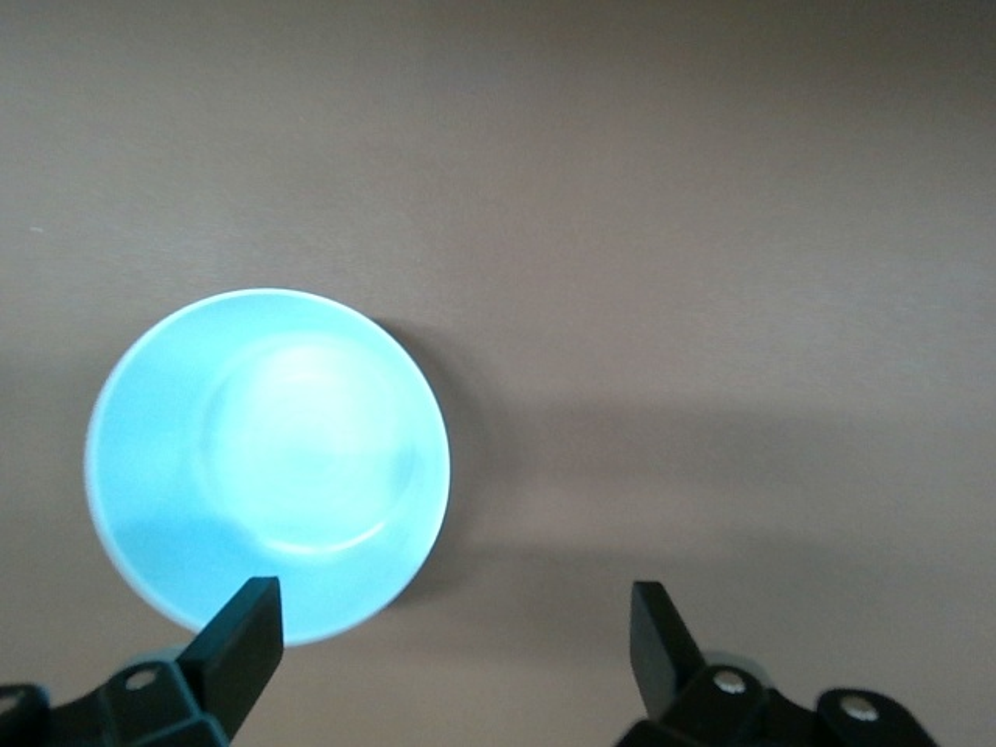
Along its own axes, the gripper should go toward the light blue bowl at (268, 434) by 80 millimeters to the left and 28 millimeters up.
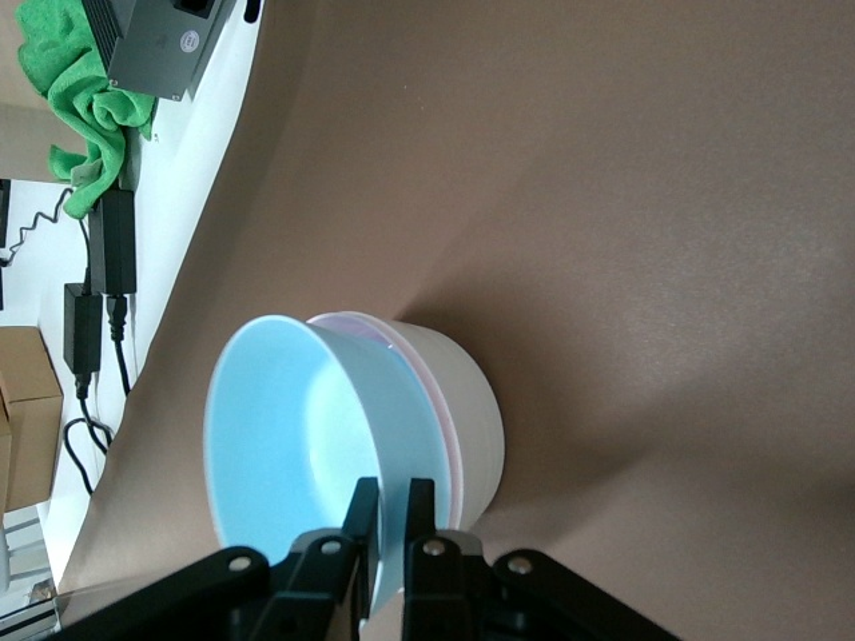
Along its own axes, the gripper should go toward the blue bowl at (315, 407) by 42 millimeters to the left and 11 millimeters up.
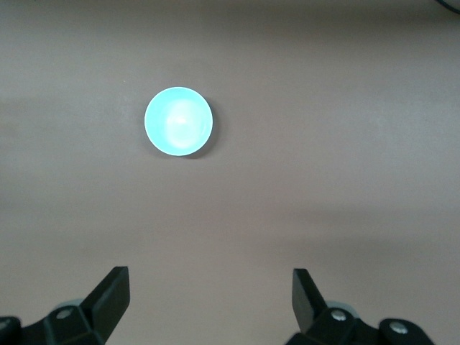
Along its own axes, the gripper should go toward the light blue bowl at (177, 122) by 87 millimeters to the left and 113 millimeters up.
